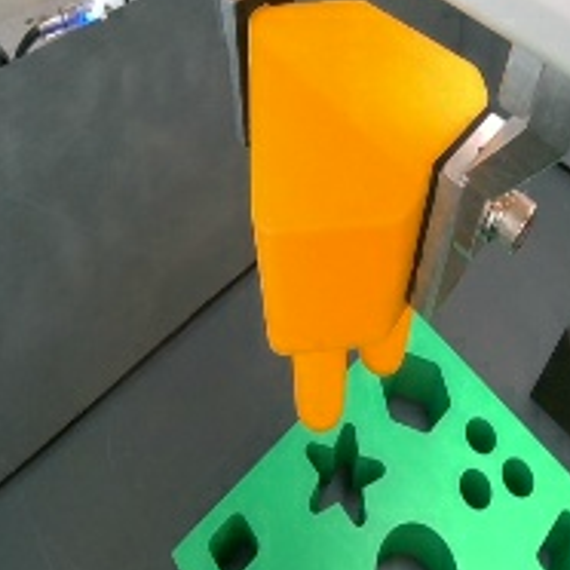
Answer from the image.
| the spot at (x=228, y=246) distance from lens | 0.473 m |
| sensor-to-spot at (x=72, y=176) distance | 0.368 m |
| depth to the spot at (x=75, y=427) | 0.412 m |
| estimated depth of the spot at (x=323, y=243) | 0.107 m |
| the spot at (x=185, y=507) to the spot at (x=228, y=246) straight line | 0.187 m |
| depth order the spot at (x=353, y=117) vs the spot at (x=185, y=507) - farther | the spot at (x=185, y=507) |
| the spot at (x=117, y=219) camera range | 0.399 m |
